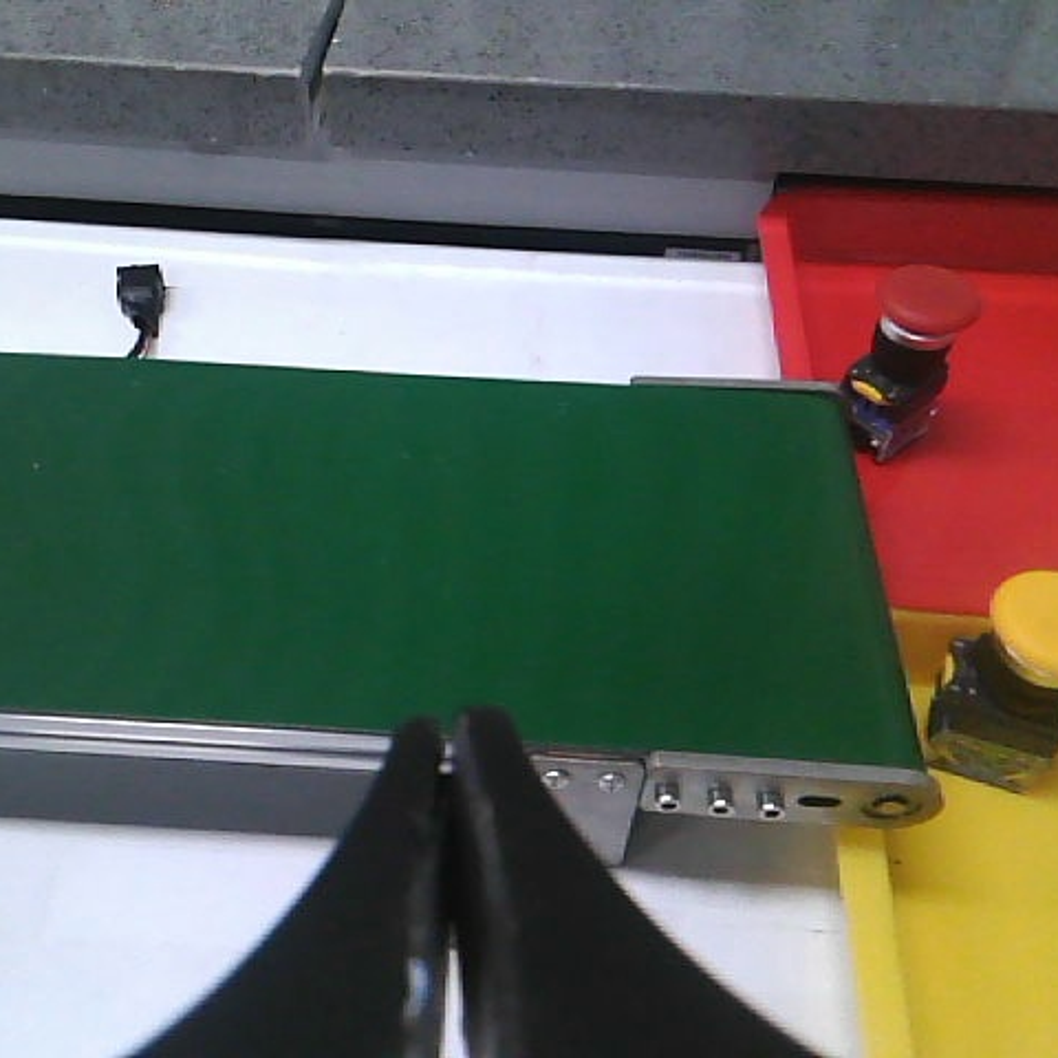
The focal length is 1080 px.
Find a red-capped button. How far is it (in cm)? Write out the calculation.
Position in the image: (924, 298)
Edges: (880, 299), (979, 299)
Size in the image = 979 - 880 = 99 px
Physical size ~ 3.6 cm
Depth = focal length * physical size / size in the image = 1080 * 3.6 / 99 = 39.3 cm
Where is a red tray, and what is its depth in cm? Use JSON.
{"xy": [1032, 472], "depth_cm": 45.8}
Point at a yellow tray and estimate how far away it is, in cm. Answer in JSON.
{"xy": [1003, 915], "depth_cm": 33.9}
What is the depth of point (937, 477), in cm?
45.7
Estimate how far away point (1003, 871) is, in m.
0.347
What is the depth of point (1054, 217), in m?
0.517
